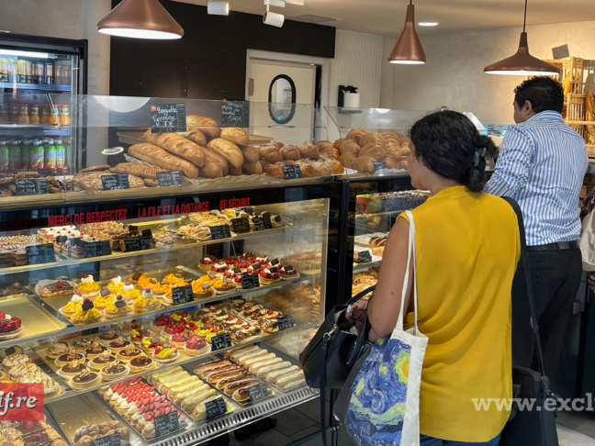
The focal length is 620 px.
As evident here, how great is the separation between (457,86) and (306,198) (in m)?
6.04

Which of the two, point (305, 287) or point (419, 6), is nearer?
point (305, 287)

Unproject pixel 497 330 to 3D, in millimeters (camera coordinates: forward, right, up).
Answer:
(1706, 553, -299)

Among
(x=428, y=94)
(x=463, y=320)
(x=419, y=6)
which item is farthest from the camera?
(x=428, y=94)

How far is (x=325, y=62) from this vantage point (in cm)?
839

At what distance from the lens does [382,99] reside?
9180 millimetres

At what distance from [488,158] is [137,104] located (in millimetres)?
1331

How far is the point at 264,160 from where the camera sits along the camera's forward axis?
2702mm

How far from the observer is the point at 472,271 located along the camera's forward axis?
5.35ft

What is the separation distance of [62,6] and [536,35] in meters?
5.26

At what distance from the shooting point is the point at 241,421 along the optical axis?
2548mm

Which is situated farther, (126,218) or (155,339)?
(155,339)

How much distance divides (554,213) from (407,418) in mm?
1578

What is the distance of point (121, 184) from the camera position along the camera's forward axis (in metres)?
2.18

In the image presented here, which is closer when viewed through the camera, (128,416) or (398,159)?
(128,416)

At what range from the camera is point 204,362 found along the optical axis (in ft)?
9.53

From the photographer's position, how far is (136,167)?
2.28 meters

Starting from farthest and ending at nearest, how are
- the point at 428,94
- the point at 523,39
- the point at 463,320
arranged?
1. the point at 428,94
2. the point at 523,39
3. the point at 463,320

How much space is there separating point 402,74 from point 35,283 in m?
7.36

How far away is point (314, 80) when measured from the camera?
8423 millimetres

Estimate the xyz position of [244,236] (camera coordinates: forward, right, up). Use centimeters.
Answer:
(291, -25, -6)

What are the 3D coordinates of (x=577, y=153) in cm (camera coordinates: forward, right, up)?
(285, 129, 32)

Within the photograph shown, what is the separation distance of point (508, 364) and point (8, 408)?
1.65 meters
